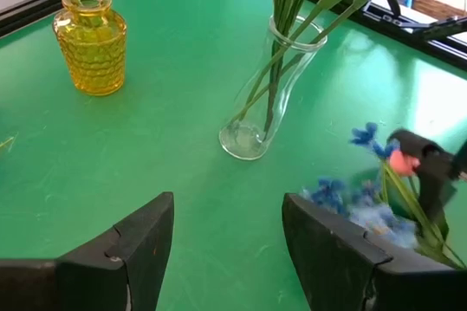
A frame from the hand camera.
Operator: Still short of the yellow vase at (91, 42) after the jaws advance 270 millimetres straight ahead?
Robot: No
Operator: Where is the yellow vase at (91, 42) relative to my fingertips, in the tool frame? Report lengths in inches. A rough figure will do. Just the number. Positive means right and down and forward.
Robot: [-5, -3, 8]
